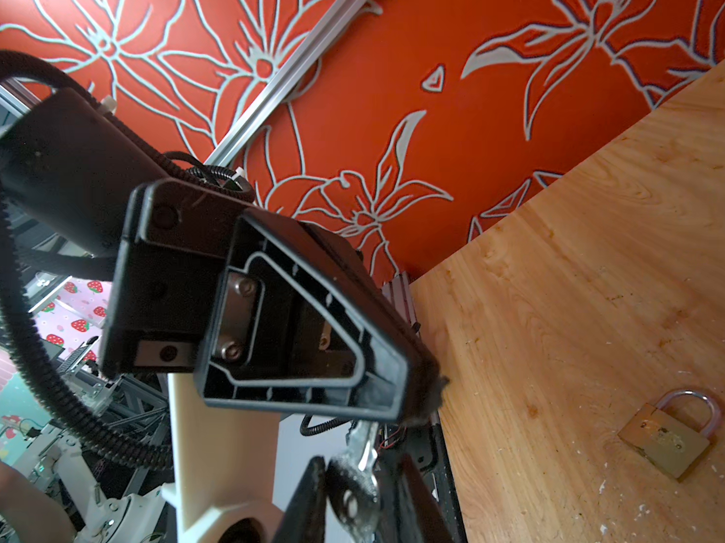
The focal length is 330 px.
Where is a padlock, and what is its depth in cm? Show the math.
Position in the image: (654, 432)
Edge pixels: (647, 458), (704, 393)
Apparent size = √((704 - 647)² + (458 - 393)²) = 86 px
Actual size ≈ 7.8 cm
Depth = focal length · actual size / apparent size = 330 · 7.8 / 86 = 29.9 cm
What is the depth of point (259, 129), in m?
0.590
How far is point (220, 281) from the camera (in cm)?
11.6
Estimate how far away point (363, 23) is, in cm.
51.1
